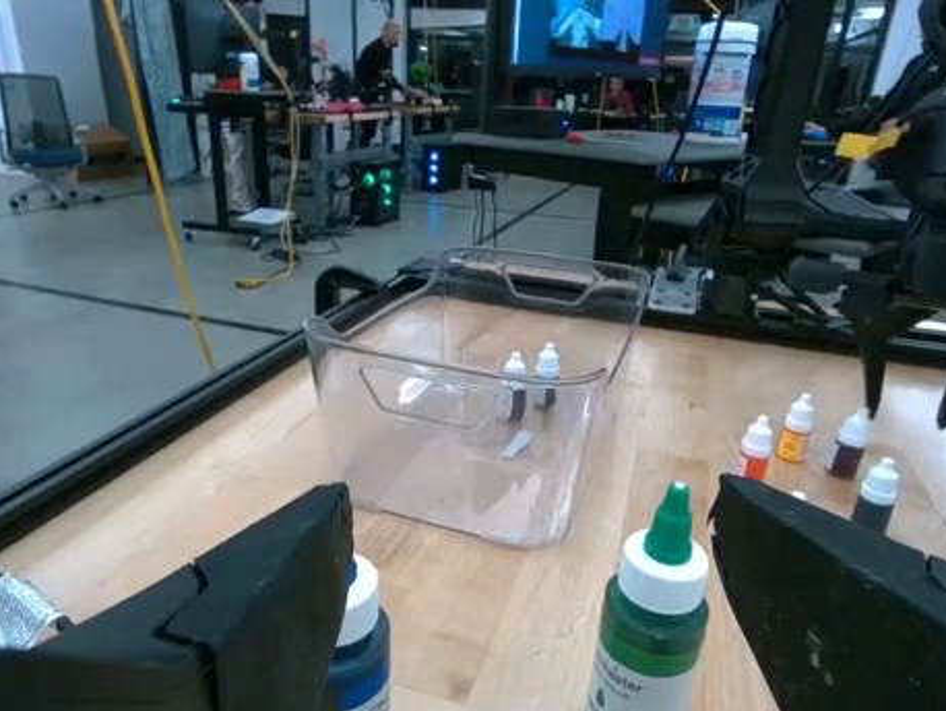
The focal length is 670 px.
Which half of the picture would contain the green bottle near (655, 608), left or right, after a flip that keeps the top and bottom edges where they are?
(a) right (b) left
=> (b) left
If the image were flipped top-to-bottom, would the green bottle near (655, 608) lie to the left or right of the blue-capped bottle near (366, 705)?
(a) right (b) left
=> (a) right
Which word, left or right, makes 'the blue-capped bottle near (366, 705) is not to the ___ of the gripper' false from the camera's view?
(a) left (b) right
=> (a) left
